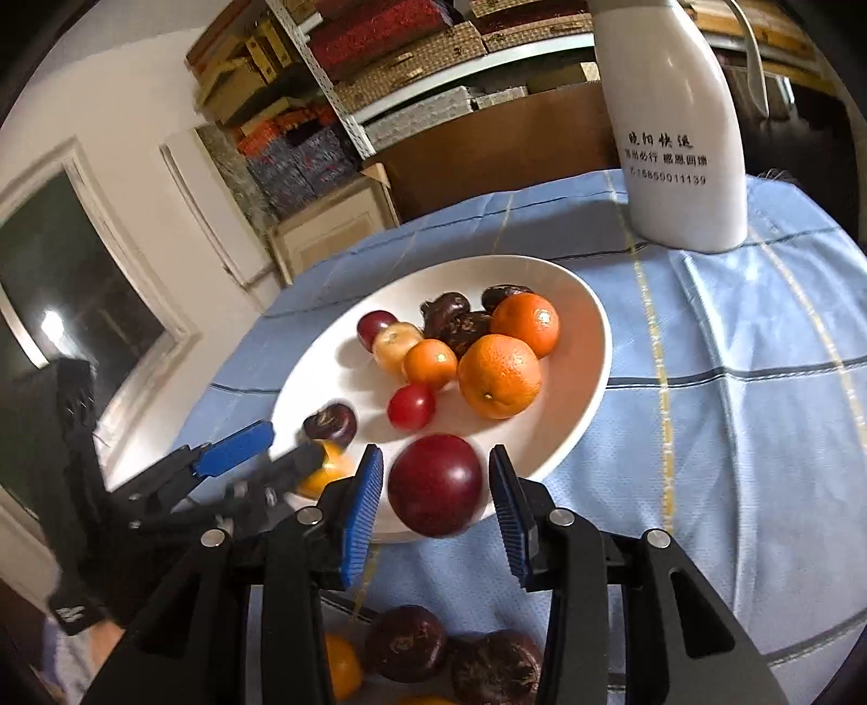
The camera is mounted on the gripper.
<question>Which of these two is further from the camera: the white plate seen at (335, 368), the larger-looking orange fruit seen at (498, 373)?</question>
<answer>The white plate.</answer>
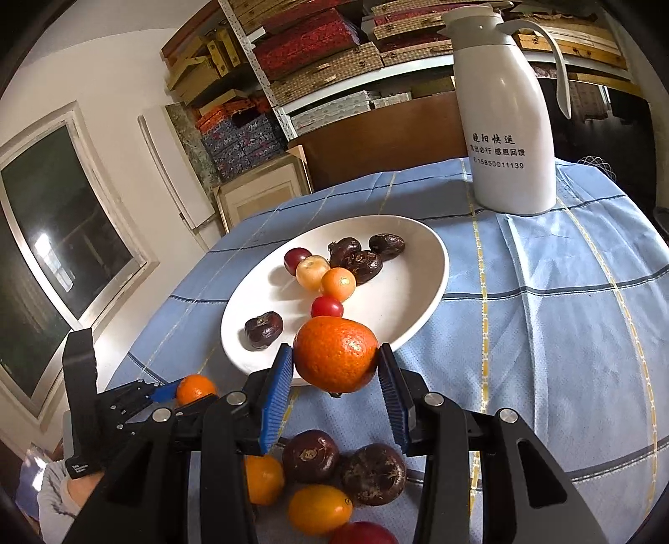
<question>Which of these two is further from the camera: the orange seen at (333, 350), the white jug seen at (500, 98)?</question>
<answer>The white jug.</answer>
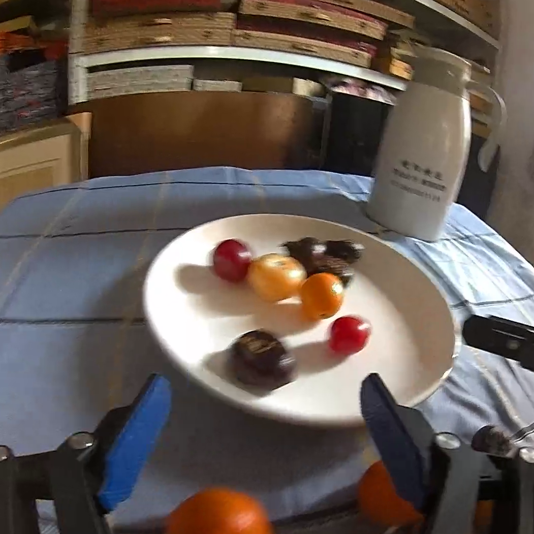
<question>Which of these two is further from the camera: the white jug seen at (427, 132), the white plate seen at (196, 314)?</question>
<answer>The white jug.</answer>
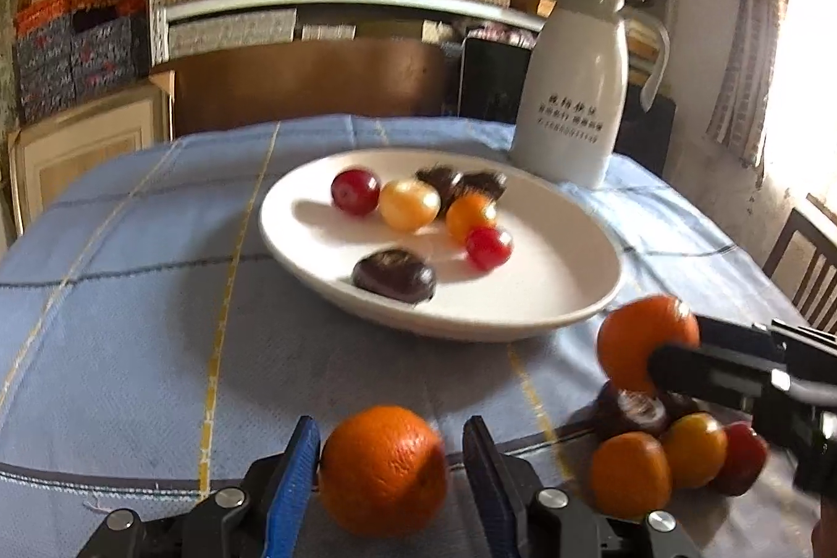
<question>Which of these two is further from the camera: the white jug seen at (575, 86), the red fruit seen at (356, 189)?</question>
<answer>The white jug.</answer>
